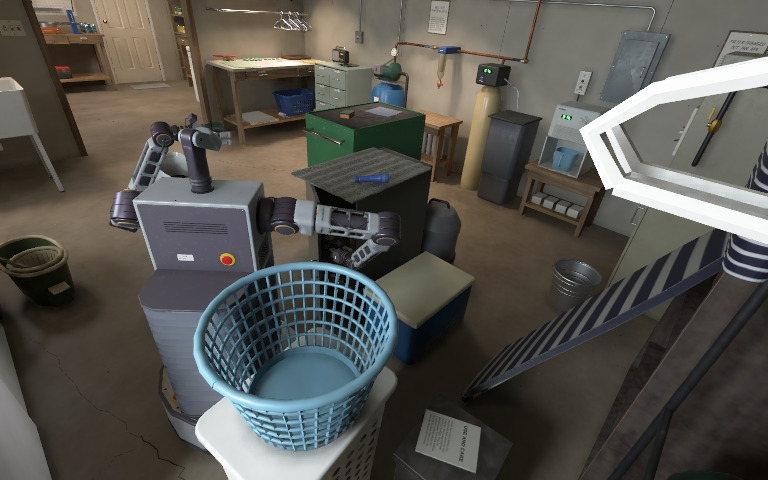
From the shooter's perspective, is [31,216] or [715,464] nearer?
[715,464]

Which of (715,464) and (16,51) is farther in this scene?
(16,51)

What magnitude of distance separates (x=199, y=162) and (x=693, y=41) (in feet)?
10.76

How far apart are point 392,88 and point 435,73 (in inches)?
19.37

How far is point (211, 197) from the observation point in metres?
1.15

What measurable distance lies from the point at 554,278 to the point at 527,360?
110.0 centimetres

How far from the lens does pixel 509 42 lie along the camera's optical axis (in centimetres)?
340.5

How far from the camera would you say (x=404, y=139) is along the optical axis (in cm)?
250.1

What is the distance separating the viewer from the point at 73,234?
2743mm

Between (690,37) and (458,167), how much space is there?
2190 mm

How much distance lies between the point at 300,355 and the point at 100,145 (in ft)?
14.98

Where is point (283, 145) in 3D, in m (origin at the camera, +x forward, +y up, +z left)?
(4.709, 1.202, 1.278)

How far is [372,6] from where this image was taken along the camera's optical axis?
4301 mm

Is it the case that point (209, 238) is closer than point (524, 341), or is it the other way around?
point (209, 238)

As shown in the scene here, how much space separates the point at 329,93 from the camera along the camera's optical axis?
467.7cm

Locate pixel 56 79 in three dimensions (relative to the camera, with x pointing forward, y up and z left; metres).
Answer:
(3.583, 1.553, 3.169)

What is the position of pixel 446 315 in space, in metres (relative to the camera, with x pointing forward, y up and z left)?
(2.004, -0.409, -0.338)

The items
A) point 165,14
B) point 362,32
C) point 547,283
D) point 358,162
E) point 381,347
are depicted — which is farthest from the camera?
point 165,14

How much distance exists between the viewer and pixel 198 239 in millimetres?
1173

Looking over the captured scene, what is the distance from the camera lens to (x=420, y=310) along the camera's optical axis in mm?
1836

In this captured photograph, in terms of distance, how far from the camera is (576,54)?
10.093 ft

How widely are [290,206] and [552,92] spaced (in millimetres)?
3007

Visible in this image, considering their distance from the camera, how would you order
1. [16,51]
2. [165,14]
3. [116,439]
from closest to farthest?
[116,439] < [16,51] < [165,14]
